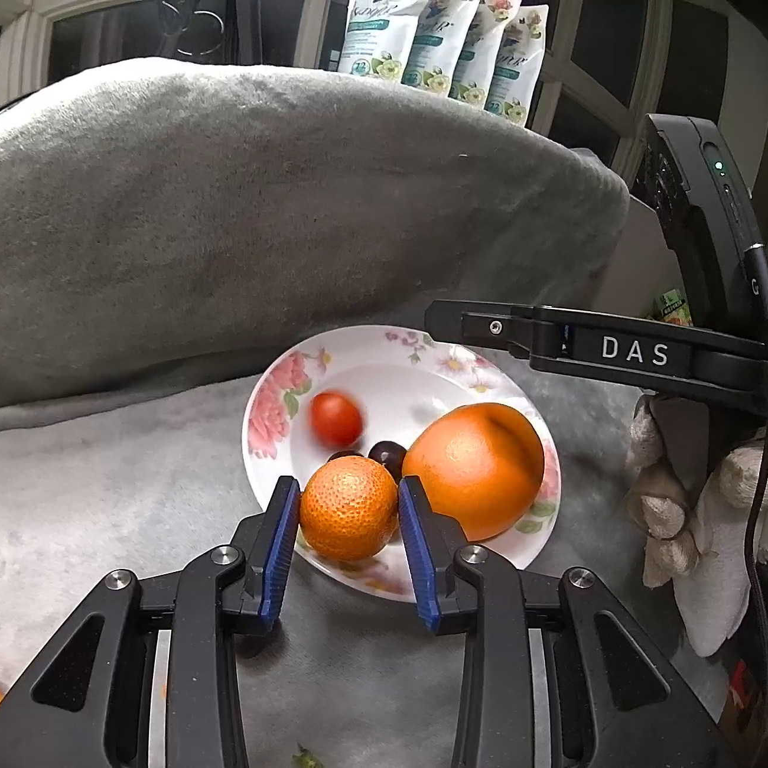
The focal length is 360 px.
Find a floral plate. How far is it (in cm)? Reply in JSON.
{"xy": [271, 408], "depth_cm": 19.0}
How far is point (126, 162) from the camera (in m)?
0.112
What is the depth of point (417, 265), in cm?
23.7
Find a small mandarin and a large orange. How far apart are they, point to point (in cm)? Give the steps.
Small mandarin: at (348, 508), depth ≈ 10.6 cm
Large orange: at (478, 470), depth ≈ 14.2 cm
Offset across the image ≈ 5.4 cm
Depth offset = 14.2 − 10.6 = 3.6 cm
Straight-line distance = √(offset across the image² + depth offset²) = √(5.4² + 3.6²) = 6.5 cm
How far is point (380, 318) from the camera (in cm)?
26.0
